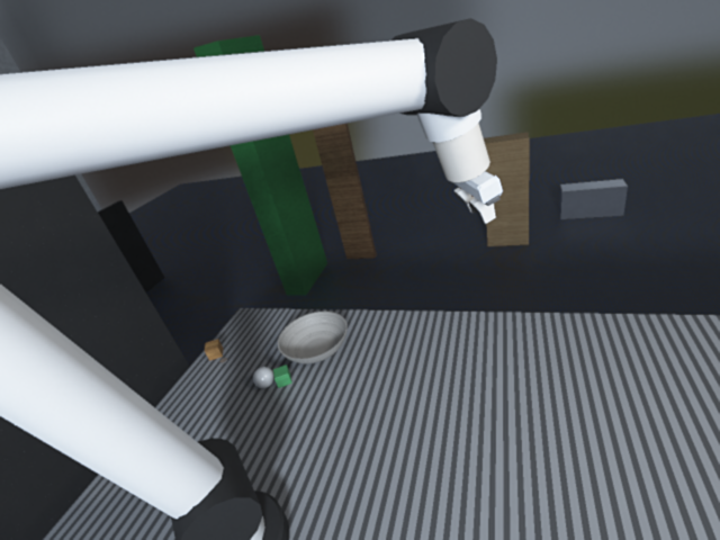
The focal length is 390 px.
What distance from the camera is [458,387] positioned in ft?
2.34

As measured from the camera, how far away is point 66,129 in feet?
0.89

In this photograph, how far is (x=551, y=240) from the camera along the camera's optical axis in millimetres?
2624

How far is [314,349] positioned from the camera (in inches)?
34.72

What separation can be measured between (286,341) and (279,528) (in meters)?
0.41

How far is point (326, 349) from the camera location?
2.864 ft

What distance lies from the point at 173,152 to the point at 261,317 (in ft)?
2.48

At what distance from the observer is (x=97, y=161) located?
29.6cm

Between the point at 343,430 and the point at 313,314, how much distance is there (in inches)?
12.23

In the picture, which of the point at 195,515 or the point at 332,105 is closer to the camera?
the point at 332,105

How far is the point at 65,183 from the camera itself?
1.00 meters

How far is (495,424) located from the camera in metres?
0.63

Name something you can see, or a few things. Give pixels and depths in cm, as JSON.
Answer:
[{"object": "ball", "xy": [263, 377], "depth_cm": 79.3}, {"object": "bowl", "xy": [313, 336], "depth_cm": 91.9}]

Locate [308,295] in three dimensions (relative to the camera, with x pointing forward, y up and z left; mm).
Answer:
(2687, -174, 352)

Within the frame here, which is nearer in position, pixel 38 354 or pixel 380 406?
pixel 38 354

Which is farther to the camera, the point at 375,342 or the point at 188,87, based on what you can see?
the point at 375,342

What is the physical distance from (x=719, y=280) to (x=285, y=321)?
2.23 metres

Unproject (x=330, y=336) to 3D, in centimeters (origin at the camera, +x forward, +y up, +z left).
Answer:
(90.6, -15.5, 6.9)
